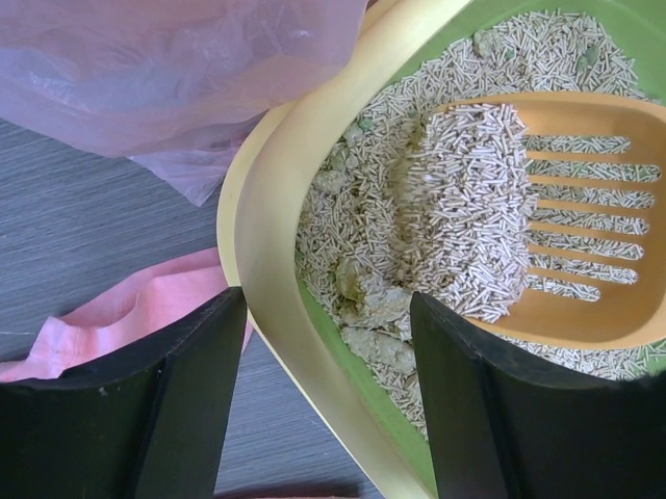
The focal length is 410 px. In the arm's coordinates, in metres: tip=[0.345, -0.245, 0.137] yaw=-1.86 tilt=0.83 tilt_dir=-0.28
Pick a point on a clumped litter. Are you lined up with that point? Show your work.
Clumped litter: pixel (355, 233)
Going straight down, the gripper lands at: (330, 272)
Gap right in the picture ≈ 0.014 m
Gap up in the picture ≈ 0.023 m
Picture right, in the arm's axes = (cos(yaw), sin(yaw)) = (cos(-1.86), sin(-1.86)) = (-0.285, -0.958)
Picture up, in the arm's axes = (-sin(yaw), cos(yaw)) = (0.958, -0.285)
Move = gap right × picture right + gap up × picture up = 0.014 × (-0.285, -0.958) + 0.023 × (0.958, -0.285) = (0.018, -0.020) m
Goal = tip + move = (0.345, -0.245) + (0.018, -0.020) = (0.363, -0.265) m
Length of the move = √(0.018² + (-0.020)²) = 0.027 m
Lined up (within 0.02 m)? 0.027 ≥ 0.02, so no
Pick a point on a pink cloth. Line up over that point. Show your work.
Pink cloth: pixel (158, 295)
Going straight down, the gripper lands at: (330, 272)
Gap right in the picture ≈ -0.105 m
Gap up in the picture ≈ -0.017 m
Picture right, in the arm's axes = (cos(yaw), sin(yaw)) = (cos(-1.86), sin(-1.86)) = (-0.285, -0.958)
Picture up, in the arm's axes = (-sin(yaw), cos(yaw)) = (0.958, -0.285)
Move = gap right × picture right + gap up × picture up = -0.105 × (-0.285, -0.958) + (-0.017) × (0.958, -0.285) = (0.014, 0.105) m
Goal = tip + move = (0.345, -0.245) + (0.014, 0.105) = (0.359, -0.140) m
Length of the move = √(0.014² + 0.105²) = 0.106 m
Lined up before moving (within 0.02 m)? 0.106 ≥ 0.02, so no
